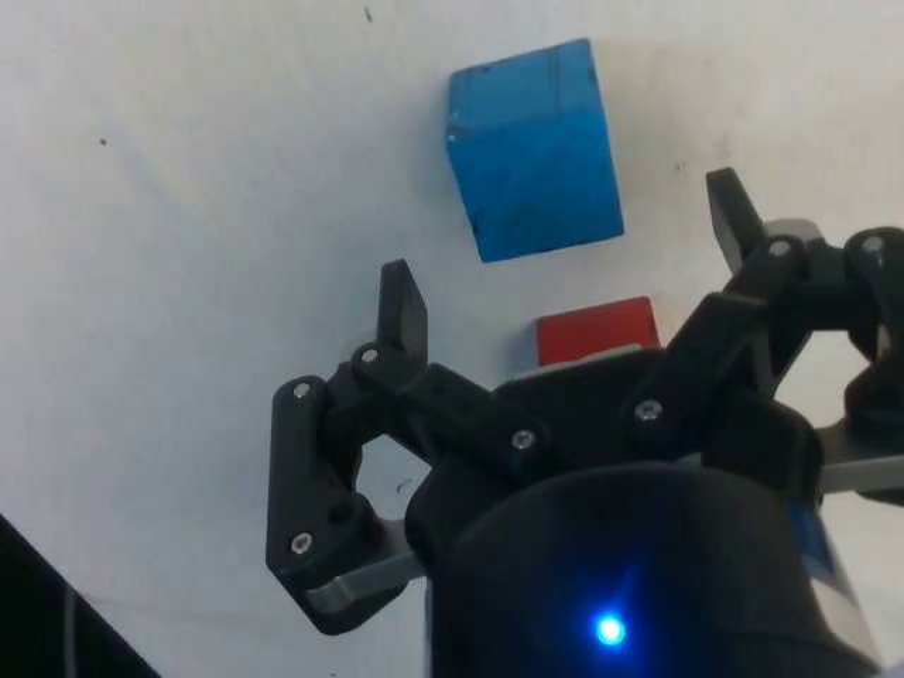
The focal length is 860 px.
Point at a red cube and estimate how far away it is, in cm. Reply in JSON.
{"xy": [596, 332], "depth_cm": 35.7}
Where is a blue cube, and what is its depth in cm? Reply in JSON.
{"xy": [536, 147], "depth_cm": 26.1}
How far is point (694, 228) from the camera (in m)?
0.341
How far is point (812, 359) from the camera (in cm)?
38.7
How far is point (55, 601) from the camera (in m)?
0.547
